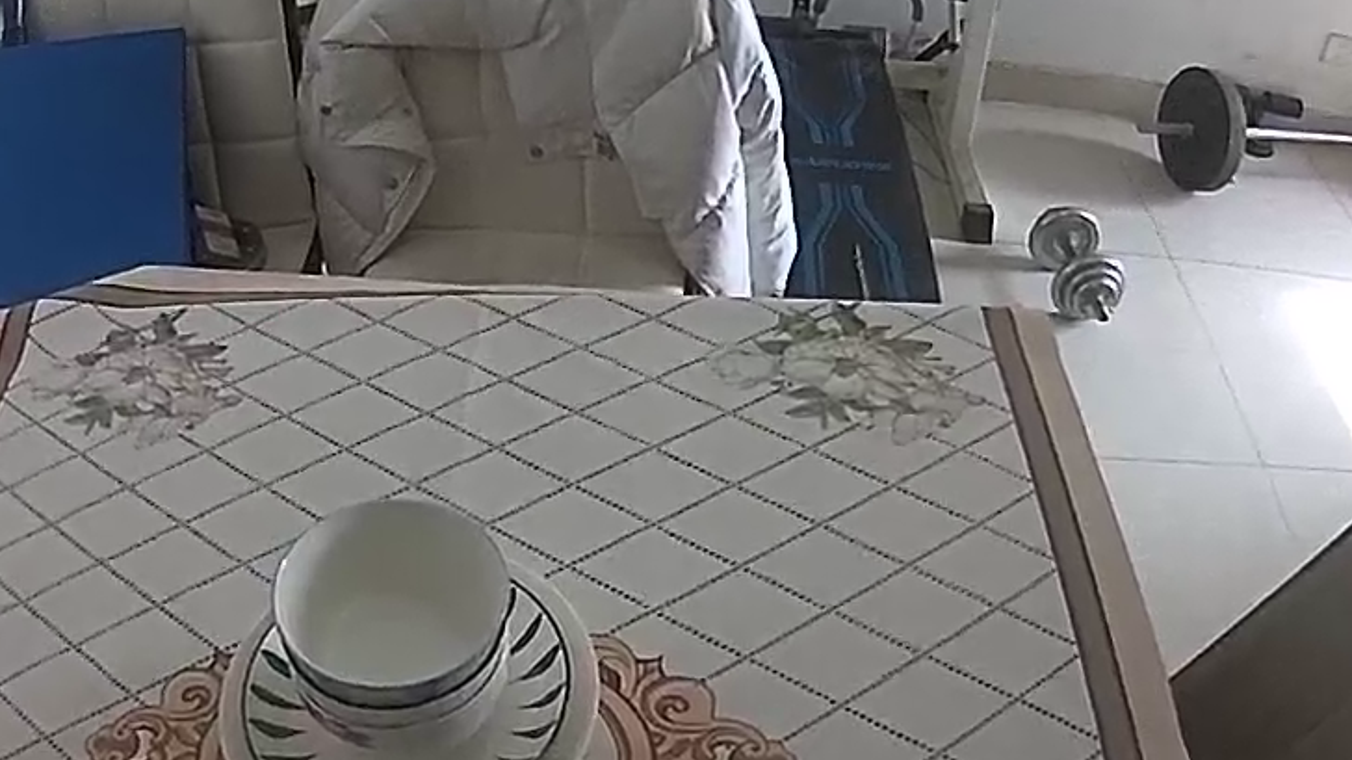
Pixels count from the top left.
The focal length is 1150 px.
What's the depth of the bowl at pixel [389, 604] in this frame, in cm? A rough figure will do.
54 centimetres
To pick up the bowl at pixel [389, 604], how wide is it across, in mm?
114 millimetres
